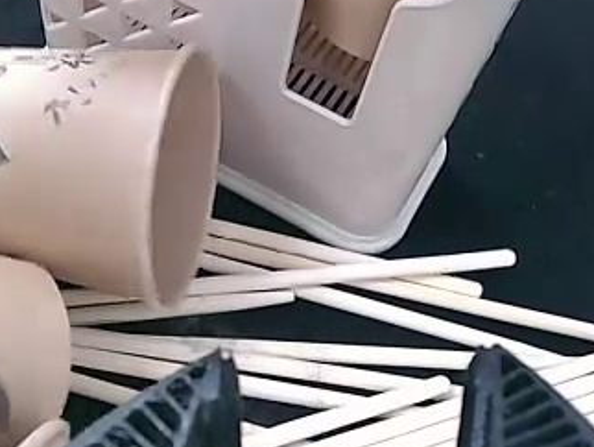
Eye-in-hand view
depth at point 465,67 = 0.21 m
distance from camera to point 307,425 = 0.23 m
point 482,303 distance from viewpoint = 0.26 m
point 482,303–point 465,67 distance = 0.08 m
point-to-point distance point 591,316–point 28,43 = 0.21 m
